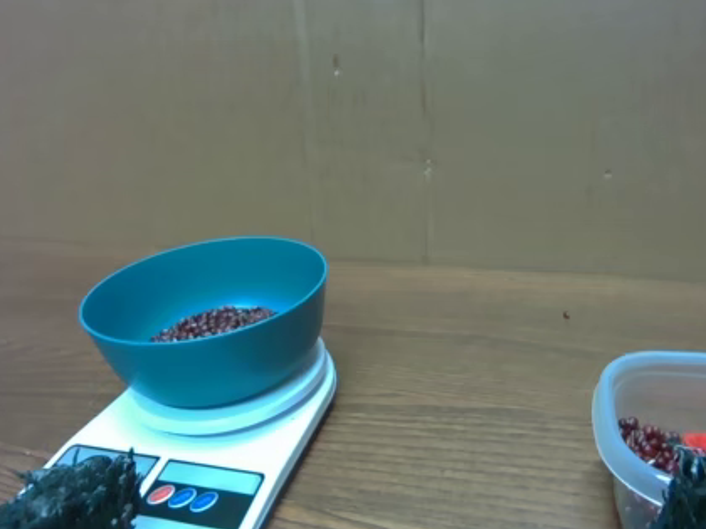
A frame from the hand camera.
I need to know whether the blue bowl seen at column 247, row 271 is too wide for fingers that open to 2 inches. Is it?
Answer:
yes
Right or left: which way would the blue bowl seen at column 247, row 271 need to move to be horizontally centred in the frame?
Answer:
right
